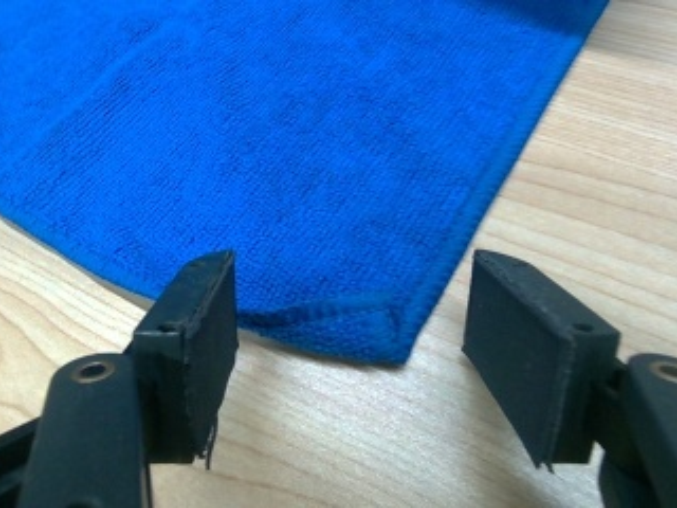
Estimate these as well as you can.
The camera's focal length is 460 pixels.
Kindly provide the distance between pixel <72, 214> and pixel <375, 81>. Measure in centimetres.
I'd say 10.9 cm.

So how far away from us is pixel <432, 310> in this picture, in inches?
Close to 4.6 in.

